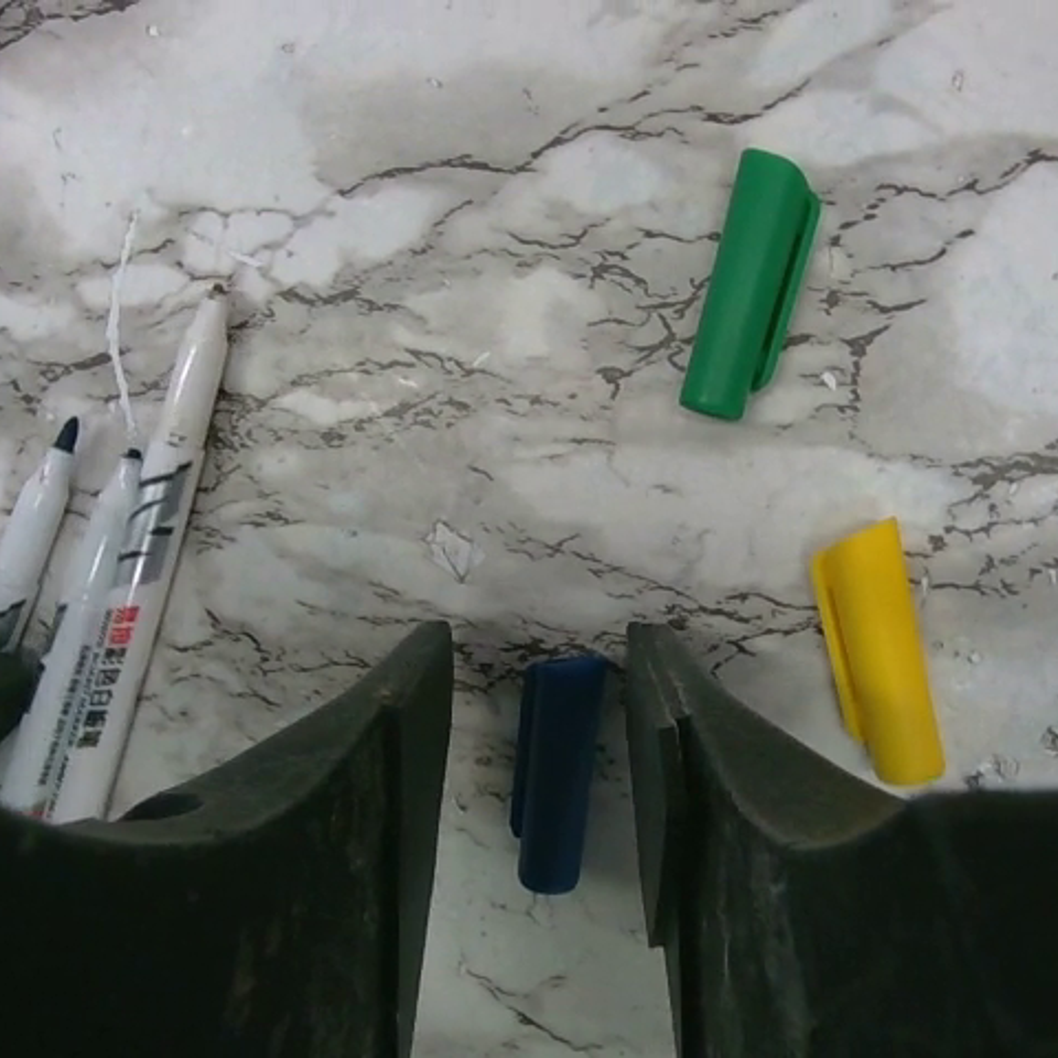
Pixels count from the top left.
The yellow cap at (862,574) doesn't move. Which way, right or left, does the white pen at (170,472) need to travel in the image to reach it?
right
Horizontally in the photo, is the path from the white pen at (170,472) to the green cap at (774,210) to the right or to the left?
right
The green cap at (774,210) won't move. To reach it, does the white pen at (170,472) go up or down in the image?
up
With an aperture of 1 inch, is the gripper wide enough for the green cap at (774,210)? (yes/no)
yes
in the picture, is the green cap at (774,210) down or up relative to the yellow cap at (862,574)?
up
